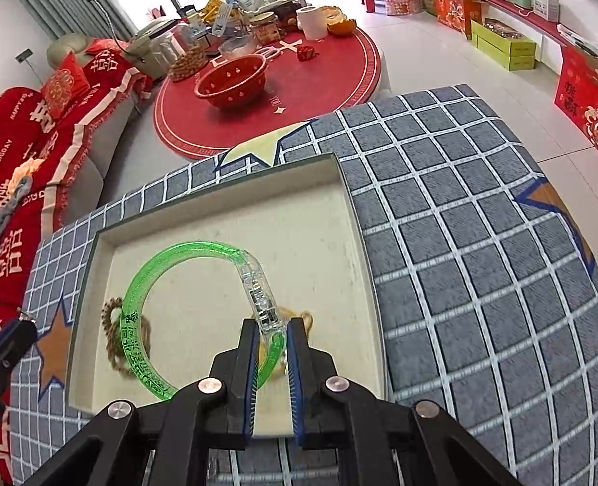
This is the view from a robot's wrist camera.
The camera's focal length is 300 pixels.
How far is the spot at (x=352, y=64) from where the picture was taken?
about 601 mm
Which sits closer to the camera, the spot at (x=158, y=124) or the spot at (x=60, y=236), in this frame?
the spot at (x=60, y=236)
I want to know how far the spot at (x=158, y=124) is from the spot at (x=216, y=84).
about 220 mm
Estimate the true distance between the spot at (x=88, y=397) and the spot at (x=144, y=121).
about 2076 mm
